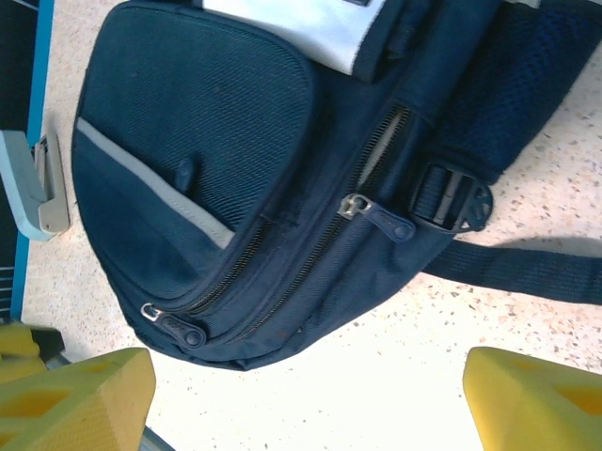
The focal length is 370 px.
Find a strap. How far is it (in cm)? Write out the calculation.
Pixel: (555, 276)
Endpoints: (512, 290), (517, 249)
Size in pixels = sqrt((517 - 512)^2 + (290 - 249)^2) = 41 px
Actual size: about 2.2 cm
Depth = focal length * actual size / size in pixels = 370 * 2.2 / 41 = 19.9 cm
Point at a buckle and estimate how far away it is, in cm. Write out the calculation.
Pixel: (463, 210)
Endpoints: (414, 185), (490, 215)
Size in pixels = sqrt((490 - 414)^2 + (215 - 185)^2) = 82 px
Actual size: about 3.8 cm
Depth = focal length * actual size / size in pixels = 370 * 3.8 / 82 = 17.1 cm
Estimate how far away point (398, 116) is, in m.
0.169
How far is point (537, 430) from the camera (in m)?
0.066
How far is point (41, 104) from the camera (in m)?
0.562
